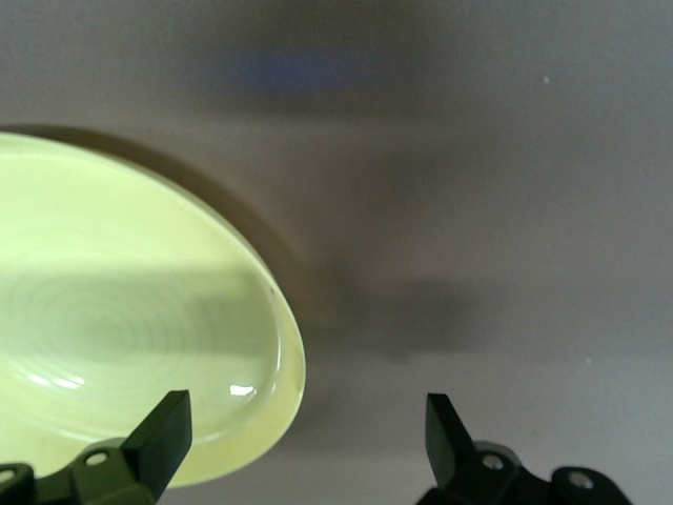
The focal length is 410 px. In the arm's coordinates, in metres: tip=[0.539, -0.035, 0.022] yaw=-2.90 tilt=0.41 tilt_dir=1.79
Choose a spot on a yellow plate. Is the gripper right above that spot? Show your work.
Yellow plate: at (137, 297)
Spot straight below the gripper: (315, 357)
Gap right in the image ~ -0.070 m
Gap up in the image ~ 0.037 m
Image right, in the arm's axes = (cos(yaw), sin(yaw)) = (cos(-2.90), sin(-2.90)) = (-0.971, -0.239)
Image up, in the arm's axes = (-sin(yaw), cos(yaw)) = (0.239, -0.971)
Move = gap right * image right + gap up * image up = -0.070 * (-0.971, -0.239) + 0.037 * (0.239, -0.971) = (0.077, -0.019) m
Goal = tip + move = (0.539, -0.035) + (0.077, -0.019) = (0.616, -0.054) m
Length of the move = sqrt(0.077**2 + (-0.019)**2) = 0.079 m
Lined up (within 0.02 m)? 0.079 >= 0.02, so no
